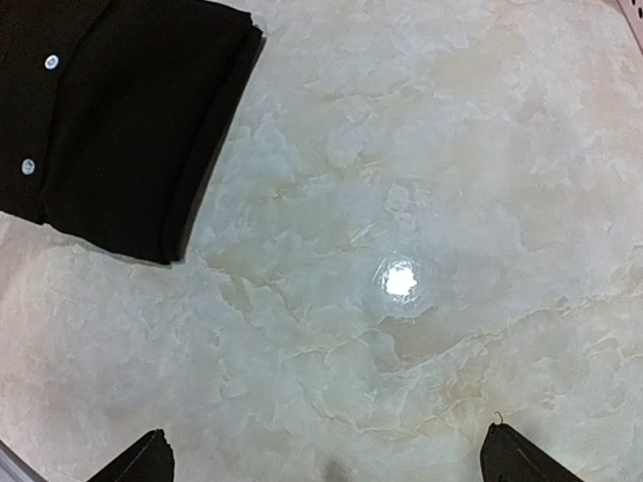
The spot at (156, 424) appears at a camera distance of 0.228 meters.
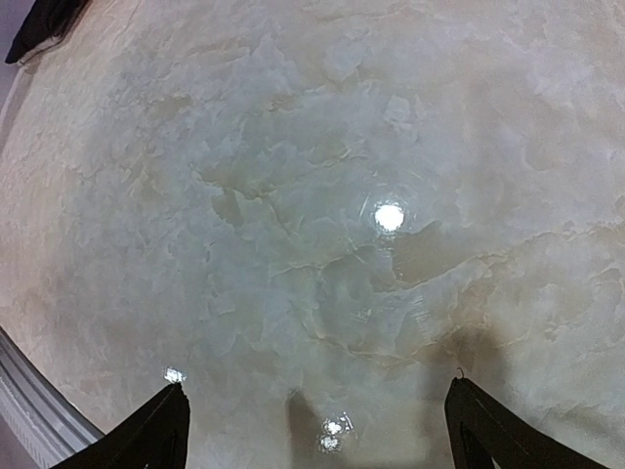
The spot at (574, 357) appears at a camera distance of 0.120 meters.
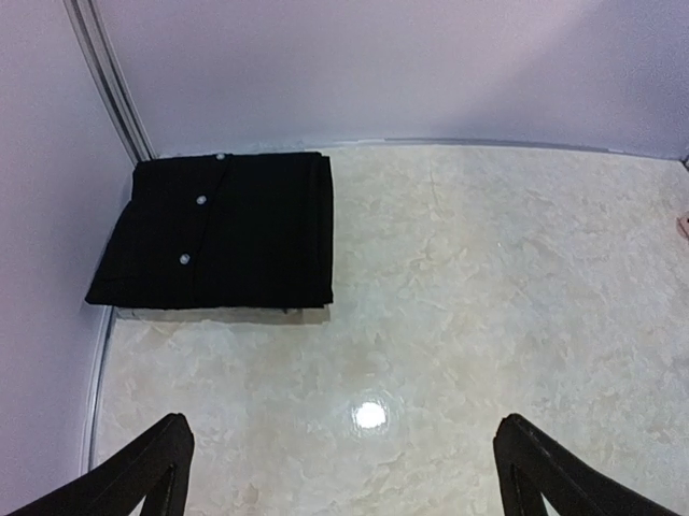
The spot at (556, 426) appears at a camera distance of 0.315 meters.
